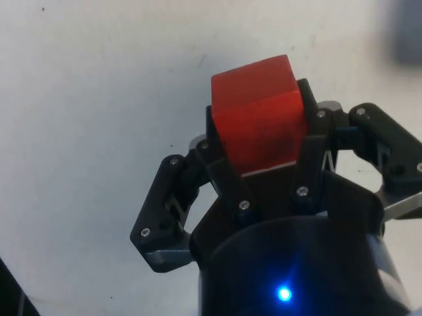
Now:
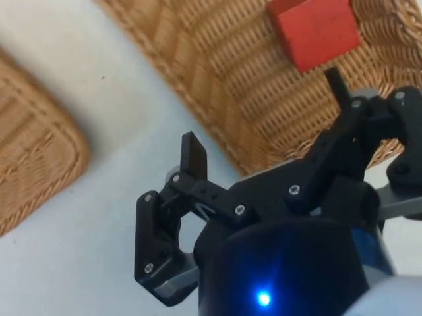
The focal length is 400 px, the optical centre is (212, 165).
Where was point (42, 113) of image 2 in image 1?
out of view
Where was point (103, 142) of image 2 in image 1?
out of view
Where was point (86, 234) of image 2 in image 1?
[148, 39]
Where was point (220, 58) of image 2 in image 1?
out of view
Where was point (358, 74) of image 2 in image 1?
out of view
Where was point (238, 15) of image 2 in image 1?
out of view
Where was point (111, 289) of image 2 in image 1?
[133, 135]
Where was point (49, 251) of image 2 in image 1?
[85, 43]
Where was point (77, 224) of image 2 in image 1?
[146, 18]
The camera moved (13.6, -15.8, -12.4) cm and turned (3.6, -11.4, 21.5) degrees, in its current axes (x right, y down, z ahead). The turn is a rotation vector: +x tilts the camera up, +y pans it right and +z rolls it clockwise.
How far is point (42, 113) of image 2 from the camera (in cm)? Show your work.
In image 1: out of view, so can't triangulate
Depth ≈ 33.1 cm
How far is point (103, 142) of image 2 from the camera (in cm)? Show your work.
In image 1: out of view, so can't triangulate
Depth ≈ 42.1 cm
